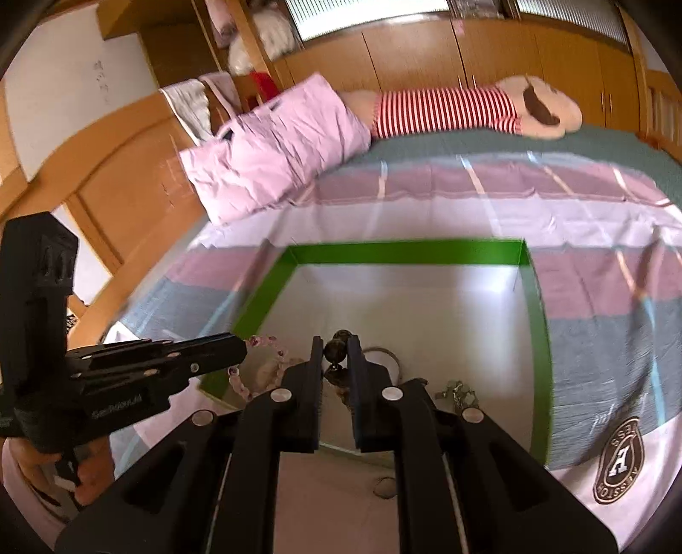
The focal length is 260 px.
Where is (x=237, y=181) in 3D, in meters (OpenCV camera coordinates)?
(-0.259, -0.251, 0.620)

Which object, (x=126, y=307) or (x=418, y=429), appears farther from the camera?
(x=126, y=307)

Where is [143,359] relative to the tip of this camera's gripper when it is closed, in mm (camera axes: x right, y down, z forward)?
(-128, 18, 3)

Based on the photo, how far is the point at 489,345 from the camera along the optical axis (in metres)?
0.216

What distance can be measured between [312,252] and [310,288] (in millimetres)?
61

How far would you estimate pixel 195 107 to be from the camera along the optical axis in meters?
0.608

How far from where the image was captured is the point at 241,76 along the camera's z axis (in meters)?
0.756

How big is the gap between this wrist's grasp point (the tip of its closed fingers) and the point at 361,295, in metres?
0.192

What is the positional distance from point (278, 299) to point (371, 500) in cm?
23.7

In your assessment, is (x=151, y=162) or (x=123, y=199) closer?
(x=123, y=199)

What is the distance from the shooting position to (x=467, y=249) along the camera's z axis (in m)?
0.236

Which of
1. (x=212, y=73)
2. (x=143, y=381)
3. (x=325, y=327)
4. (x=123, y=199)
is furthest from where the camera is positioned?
(x=212, y=73)

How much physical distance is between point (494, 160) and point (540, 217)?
9.67 inches

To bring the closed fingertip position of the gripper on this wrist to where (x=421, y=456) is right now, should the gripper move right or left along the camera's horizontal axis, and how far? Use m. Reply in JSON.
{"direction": "right", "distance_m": 0.020}

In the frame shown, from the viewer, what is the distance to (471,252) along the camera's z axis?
0.773ft

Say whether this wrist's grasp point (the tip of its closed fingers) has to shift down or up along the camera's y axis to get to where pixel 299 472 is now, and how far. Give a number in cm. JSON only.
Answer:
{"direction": "down", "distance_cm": 13.4}

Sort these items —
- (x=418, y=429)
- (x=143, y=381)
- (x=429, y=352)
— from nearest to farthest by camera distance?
(x=418, y=429) → (x=143, y=381) → (x=429, y=352)

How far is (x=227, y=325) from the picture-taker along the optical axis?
0.345 m

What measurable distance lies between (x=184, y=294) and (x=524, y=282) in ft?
1.788

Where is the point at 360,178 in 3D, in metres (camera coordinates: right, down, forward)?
(0.057, -0.238, 0.598)

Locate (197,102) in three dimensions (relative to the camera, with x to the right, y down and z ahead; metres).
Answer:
(-0.441, -0.557, 0.611)

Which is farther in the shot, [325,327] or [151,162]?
[151,162]

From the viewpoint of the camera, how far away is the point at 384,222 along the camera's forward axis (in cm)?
42.9

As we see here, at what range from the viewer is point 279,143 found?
0.613m

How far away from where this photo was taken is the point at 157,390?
88 millimetres

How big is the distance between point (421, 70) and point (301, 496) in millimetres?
1276

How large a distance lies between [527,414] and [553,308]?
0.406ft
